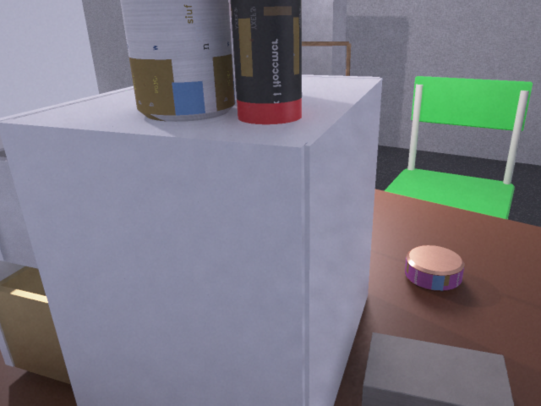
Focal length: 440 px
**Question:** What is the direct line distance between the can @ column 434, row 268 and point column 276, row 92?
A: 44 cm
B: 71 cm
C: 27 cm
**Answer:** A

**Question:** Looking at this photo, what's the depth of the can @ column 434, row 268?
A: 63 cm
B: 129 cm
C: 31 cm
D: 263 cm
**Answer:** A

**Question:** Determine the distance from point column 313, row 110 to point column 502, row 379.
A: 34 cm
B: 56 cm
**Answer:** A

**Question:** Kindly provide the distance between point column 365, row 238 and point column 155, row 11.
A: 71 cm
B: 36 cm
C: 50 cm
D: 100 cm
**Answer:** B

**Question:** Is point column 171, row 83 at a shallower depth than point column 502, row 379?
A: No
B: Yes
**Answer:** B

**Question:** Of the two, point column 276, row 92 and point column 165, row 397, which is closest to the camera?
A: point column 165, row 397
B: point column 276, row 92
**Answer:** B

